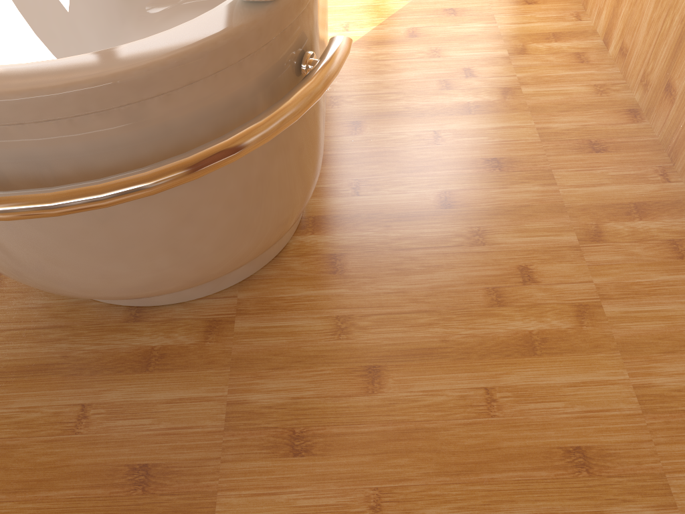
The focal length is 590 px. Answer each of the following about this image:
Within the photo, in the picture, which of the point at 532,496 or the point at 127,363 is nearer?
the point at 532,496

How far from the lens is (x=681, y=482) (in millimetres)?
1090

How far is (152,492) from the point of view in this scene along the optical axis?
3.64 ft

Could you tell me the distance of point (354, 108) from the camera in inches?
72.2

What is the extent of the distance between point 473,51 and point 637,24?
1.64 ft

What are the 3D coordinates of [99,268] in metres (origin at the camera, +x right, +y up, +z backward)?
(-0.43, -0.02, -1.05)

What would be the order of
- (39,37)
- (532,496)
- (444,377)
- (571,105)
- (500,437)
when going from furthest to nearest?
(571,105) → (39,37) → (444,377) → (500,437) → (532,496)

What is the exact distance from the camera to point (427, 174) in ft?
5.37

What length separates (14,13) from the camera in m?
1.48

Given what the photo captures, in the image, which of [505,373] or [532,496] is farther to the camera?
[505,373]

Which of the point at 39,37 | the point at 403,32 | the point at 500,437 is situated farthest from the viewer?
the point at 403,32

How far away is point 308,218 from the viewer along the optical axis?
5.07 feet

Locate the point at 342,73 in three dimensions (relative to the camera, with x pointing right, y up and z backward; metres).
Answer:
(0.00, 0.60, -1.95)

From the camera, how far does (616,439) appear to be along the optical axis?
3.76ft

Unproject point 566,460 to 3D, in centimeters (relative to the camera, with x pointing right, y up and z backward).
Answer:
(42, -39, -112)

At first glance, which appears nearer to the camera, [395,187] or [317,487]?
[317,487]

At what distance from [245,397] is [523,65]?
1419mm

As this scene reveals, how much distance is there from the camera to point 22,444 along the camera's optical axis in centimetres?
118

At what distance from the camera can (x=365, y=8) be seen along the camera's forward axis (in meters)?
2.22

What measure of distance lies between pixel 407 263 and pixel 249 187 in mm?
525

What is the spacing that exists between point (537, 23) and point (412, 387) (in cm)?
152

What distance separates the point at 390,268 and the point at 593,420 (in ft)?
1.79

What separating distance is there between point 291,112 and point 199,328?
623 millimetres
